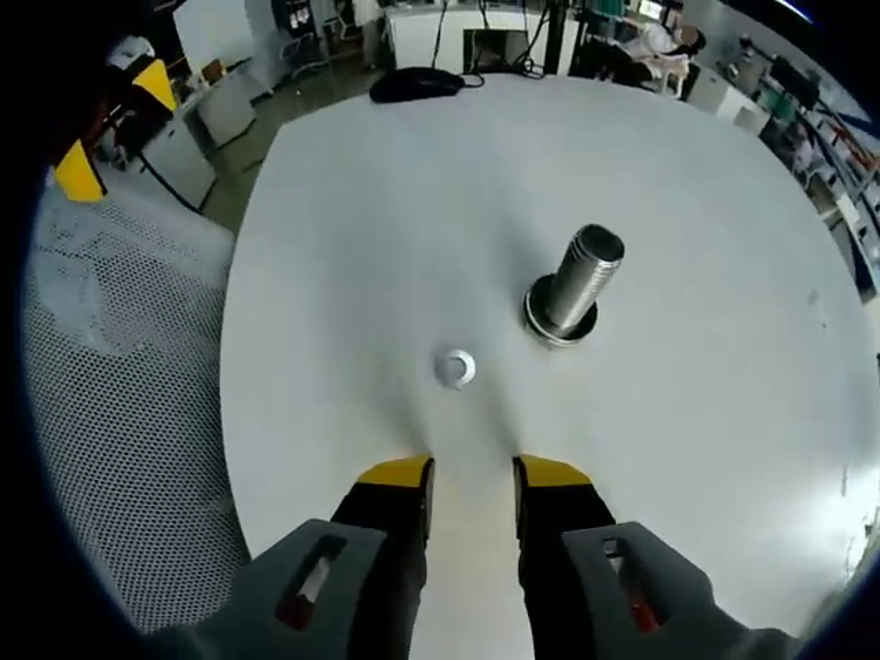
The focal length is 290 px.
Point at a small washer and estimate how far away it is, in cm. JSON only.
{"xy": [455, 367], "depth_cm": 14.1}
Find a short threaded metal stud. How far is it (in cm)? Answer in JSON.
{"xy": [578, 282], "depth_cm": 9.9}
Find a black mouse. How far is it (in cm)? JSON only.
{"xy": [420, 83], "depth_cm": 23.8}
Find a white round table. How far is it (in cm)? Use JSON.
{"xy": [688, 454], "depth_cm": 11.6}
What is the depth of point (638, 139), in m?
0.230
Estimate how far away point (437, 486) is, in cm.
12.0
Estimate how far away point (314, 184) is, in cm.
20.2
